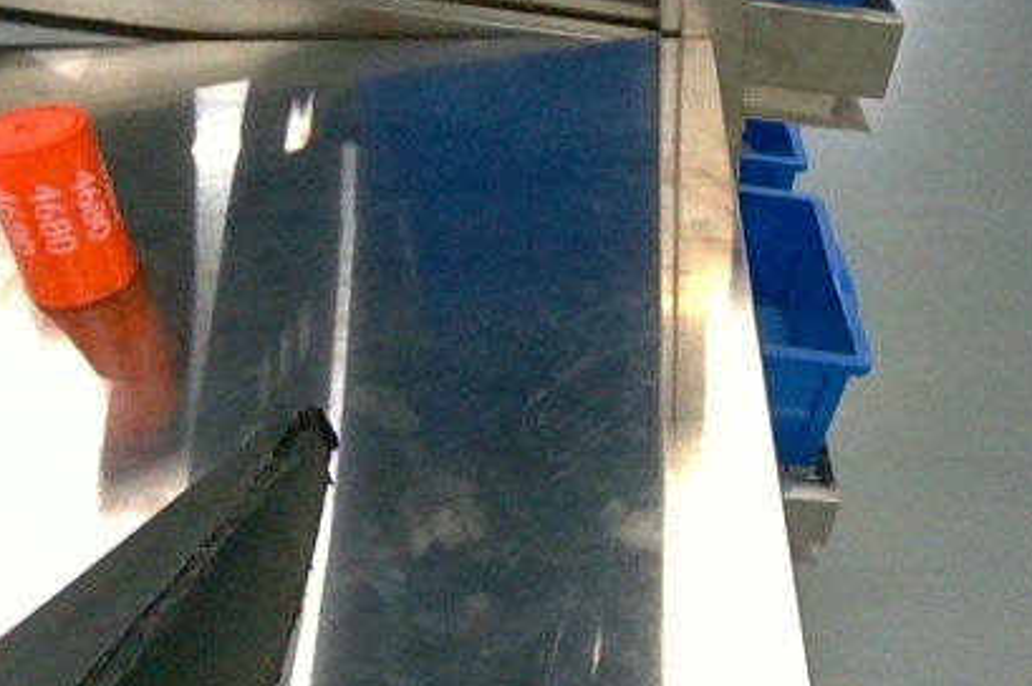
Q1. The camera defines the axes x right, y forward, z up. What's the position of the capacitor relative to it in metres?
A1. (-0.257, 0.443, -0.001)

